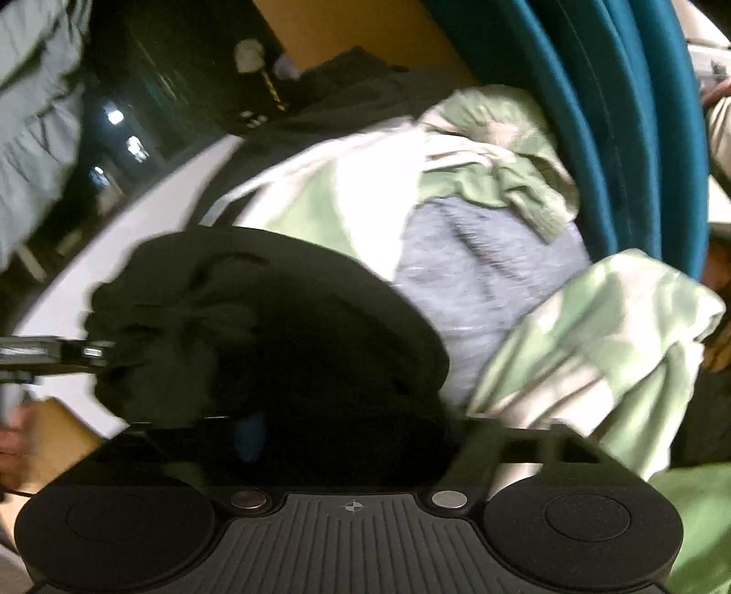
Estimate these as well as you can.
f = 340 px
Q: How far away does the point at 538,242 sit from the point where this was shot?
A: 6.5 in
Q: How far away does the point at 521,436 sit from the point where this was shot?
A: 2.7 in
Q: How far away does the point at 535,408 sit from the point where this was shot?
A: 4.8 in
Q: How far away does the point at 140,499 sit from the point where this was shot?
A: 1.8 in
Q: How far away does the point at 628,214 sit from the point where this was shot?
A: 6.8 in
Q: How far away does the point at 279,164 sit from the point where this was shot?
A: 7.5 in
